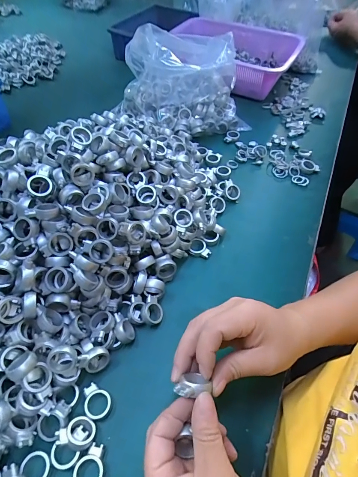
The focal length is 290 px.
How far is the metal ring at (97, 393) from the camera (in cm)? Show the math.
Opposite edges: (93, 382), (93, 420)
Actual size ≈ 3.7 cm
Size in the image = 420 - 382 = 38 px
Depth = focal length × actual size / size in the image = 290 × 3.7 / 38 = 28.2 cm
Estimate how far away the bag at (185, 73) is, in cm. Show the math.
Opposite edges: (120, 107), (236, 107)
Actual size ≈ 21.2 cm
Size in the image = 236 - 120 = 116 px
Depth = focal length × actual size / size in the image = 290 × 21.2 / 116 = 53.0 cm
